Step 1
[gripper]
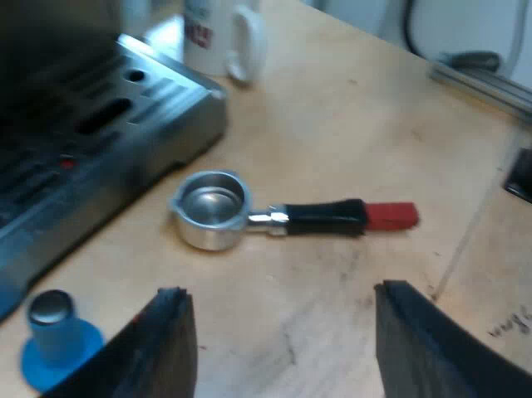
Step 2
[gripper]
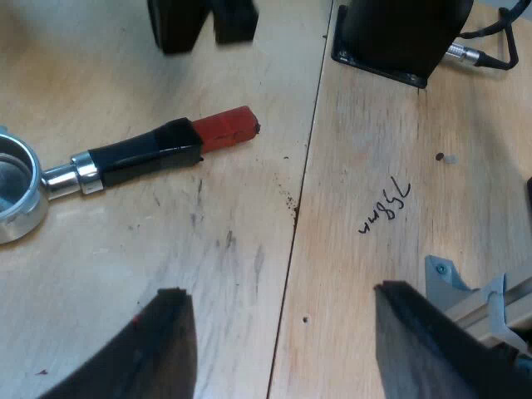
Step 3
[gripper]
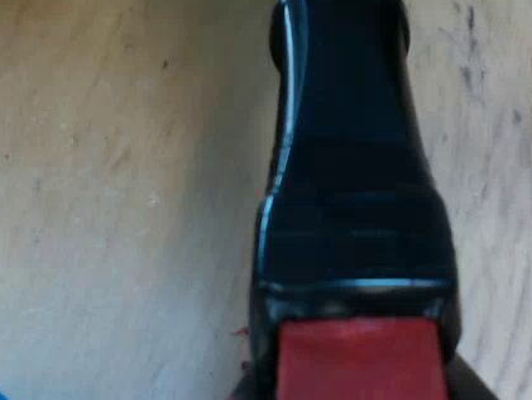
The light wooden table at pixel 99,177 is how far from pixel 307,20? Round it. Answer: 14 cm
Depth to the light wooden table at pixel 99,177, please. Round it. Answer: 26 cm
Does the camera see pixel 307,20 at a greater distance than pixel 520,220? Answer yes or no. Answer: No
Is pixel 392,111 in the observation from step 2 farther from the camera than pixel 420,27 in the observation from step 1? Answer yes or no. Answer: No
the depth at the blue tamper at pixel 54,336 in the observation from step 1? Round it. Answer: 28 cm
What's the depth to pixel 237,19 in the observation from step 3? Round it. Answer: 29 cm
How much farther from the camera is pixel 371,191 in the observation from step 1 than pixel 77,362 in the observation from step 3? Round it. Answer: 26 cm
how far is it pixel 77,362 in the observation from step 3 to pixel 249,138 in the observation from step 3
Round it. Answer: 9 cm
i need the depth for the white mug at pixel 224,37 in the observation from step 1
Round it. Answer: 53 cm
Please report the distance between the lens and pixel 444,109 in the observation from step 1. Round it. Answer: 60 cm
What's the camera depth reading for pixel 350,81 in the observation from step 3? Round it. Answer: 12 cm
